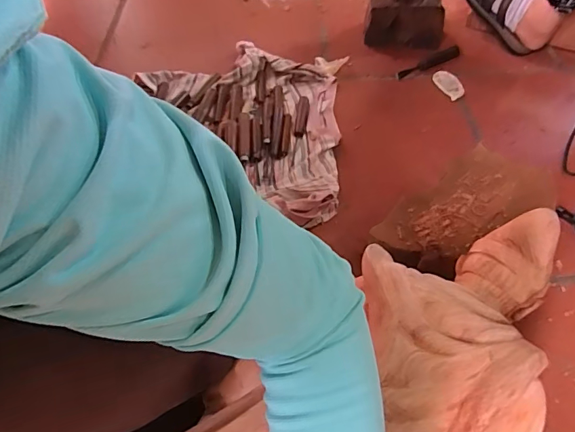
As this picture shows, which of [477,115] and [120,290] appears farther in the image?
[477,115]

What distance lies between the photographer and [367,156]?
810 millimetres

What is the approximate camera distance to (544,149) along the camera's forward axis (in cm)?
82.6

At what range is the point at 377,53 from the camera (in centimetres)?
104.4

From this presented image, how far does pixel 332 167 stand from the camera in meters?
0.767

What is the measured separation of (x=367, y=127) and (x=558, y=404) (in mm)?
556

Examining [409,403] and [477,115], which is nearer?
[409,403]

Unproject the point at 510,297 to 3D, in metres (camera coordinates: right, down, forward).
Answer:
(0.234, 0.085, 0.451)

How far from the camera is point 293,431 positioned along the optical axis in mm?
219

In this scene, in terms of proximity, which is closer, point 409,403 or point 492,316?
point 409,403

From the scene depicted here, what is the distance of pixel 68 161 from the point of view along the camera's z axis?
0.127 metres

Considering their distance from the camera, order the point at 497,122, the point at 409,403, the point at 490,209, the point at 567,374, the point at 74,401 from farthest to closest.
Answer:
the point at 497,122 → the point at 490,209 → the point at 567,374 → the point at 409,403 → the point at 74,401

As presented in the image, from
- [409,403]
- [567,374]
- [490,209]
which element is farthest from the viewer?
[490,209]

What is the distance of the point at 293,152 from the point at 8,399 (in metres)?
0.686

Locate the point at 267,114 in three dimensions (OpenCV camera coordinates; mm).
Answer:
(-38, -196, 861)

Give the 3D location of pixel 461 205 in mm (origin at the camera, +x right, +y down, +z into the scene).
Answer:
(249, -16, 619)

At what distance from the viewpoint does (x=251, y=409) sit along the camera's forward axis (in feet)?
0.975

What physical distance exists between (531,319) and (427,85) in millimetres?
556

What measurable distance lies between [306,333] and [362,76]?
0.862 metres

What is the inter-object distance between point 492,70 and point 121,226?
3.474 feet

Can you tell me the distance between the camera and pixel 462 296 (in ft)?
1.327

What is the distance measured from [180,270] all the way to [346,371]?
113 mm

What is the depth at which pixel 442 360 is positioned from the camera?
1.128 ft
